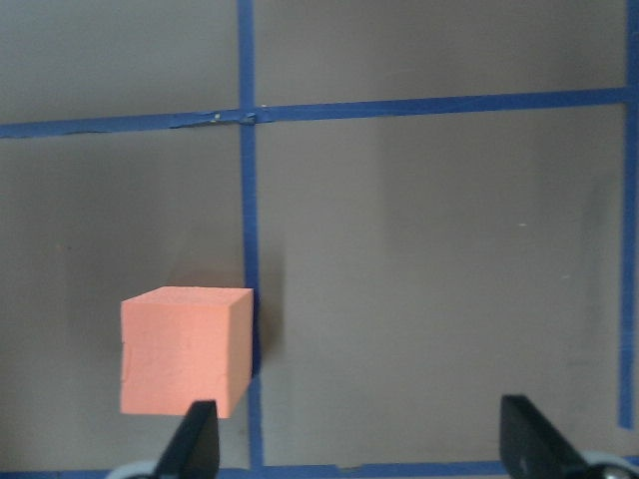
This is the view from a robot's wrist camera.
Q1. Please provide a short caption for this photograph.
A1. A pinkish-orange object rests on a grey surface marked with strips of blue tape.

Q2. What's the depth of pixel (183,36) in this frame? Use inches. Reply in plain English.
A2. Relative to the camera, pixel (183,36) sits at a depth of 11.5in.

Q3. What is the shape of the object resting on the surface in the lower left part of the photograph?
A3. It is shaped approximately like a cube.

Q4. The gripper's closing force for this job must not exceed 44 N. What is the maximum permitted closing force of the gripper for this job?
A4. 44 N

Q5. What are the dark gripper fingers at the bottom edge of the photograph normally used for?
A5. They are normally used for grasping and holding objects.

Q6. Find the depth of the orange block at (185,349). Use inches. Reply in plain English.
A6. The z-distance from the camera to the orange block at (185,349) is 9.8in.

